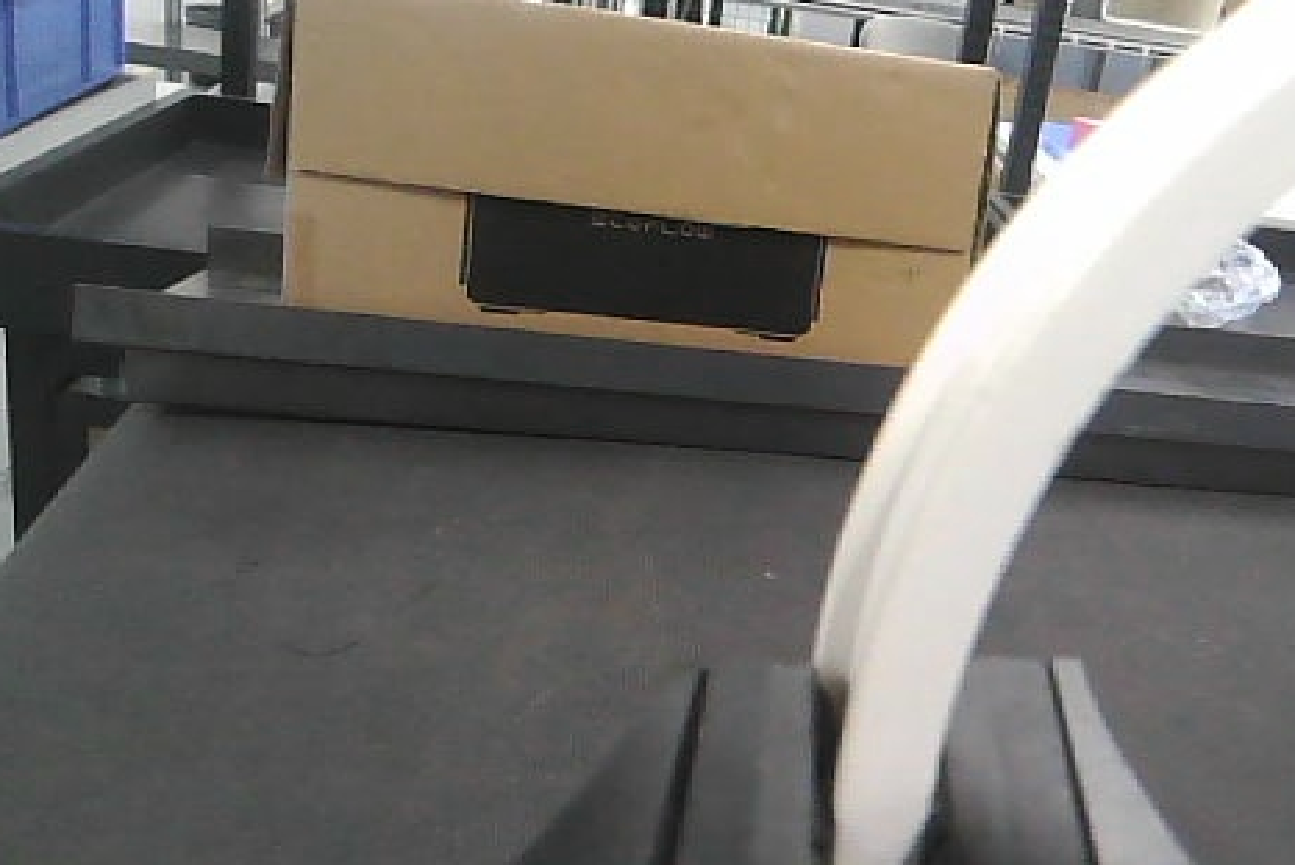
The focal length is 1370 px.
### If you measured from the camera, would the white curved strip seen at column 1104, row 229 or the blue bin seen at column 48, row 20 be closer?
white curved strip

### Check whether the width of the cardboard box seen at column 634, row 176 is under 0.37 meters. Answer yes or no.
yes

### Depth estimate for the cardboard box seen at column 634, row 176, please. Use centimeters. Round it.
90

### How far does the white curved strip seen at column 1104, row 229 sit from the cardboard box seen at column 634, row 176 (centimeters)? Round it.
84

